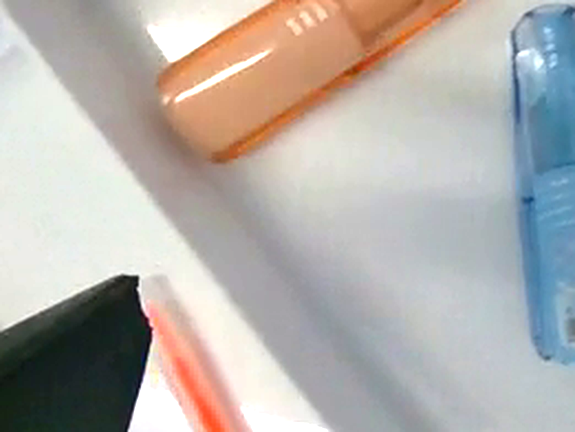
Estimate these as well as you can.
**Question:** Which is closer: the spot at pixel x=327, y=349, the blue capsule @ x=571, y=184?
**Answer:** Of the spot at pixel x=327, y=349 and the blue capsule @ x=571, y=184, the shallower in depth is the blue capsule @ x=571, y=184.

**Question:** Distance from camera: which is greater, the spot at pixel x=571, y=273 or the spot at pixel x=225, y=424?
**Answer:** Between the spot at pixel x=225, y=424 and the spot at pixel x=571, y=273, the one that lies farther from the camera is the spot at pixel x=225, y=424.

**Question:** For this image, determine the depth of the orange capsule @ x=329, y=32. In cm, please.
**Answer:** By my estimate, the orange capsule @ x=329, y=32 is 20.1 cm from the camera.

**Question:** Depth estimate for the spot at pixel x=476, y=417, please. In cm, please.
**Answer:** The camera sees the spot at pixel x=476, y=417 at a depth of 22.5 cm.

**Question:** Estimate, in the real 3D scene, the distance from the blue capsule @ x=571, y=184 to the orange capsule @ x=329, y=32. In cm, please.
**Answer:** Going straight from the blue capsule @ x=571, y=184 to the orange capsule @ x=329, y=32 covers 6.7 cm.

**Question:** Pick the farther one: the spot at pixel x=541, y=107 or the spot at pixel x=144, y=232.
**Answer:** Ranking the spot at pixel x=541, y=107 and the spot at pixel x=144, y=232 by depth, the farther comes out as the spot at pixel x=144, y=232.

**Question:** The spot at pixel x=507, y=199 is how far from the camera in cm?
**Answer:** The distance between the lens and the spot at pixel x=507, y=199 is 21.0 cm.

